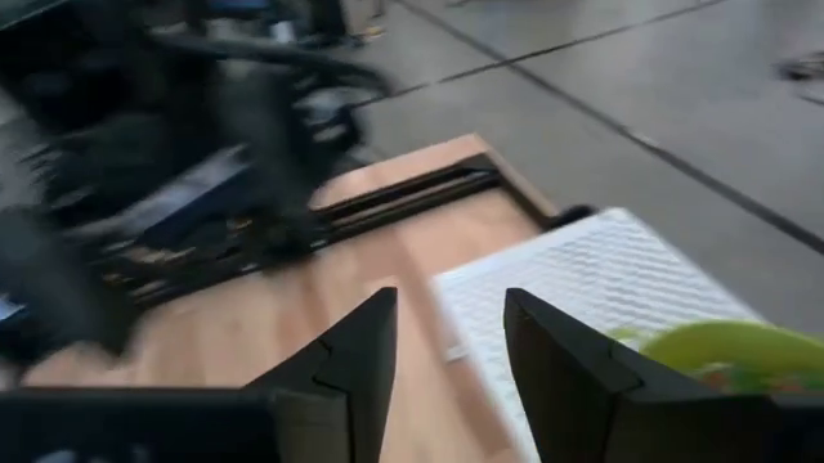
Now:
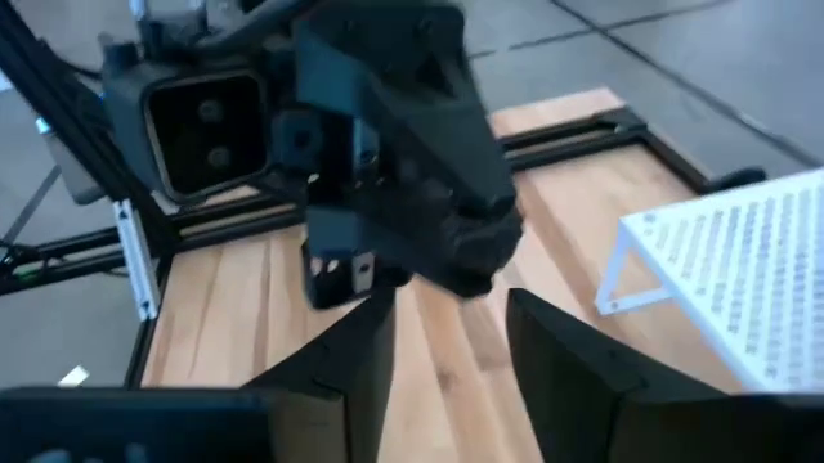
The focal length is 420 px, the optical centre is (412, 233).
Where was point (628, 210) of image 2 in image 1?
[479, 252]
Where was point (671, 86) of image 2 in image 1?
[573, 111]
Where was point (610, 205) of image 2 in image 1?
[467, 248]
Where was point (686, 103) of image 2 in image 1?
[587, 125]
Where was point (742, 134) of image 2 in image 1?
[635, 150]
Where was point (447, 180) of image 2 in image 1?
moved
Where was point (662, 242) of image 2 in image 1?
[461, 297]
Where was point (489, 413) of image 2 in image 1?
out of view
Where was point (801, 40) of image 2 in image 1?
[675, 64]
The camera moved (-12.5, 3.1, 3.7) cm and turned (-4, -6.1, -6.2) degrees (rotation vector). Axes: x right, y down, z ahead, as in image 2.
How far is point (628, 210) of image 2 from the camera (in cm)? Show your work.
Match in image 1: (479, 252)
Lens distortion: small
Without the rotation = (479, 252) rotated by (4, 6.1, 6.2) degrees = (525, 233)
Parallax in x = 525 - 628 = -103 px
Pixels from centre = 525 - 412 = 113 px
Depth = (focal length × move right - pixels from centre × move ahead) / parallax = (420 × (-12.5) - 113 × 3.7) / (-103) = (-5250 - 418.1) / (-103) = -5668.1 / (-103) = 55.0 cm
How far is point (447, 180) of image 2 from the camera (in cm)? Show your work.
Match in image 1: it moved, so can't triangulate
Estimated depth ≈ 10.6 cm
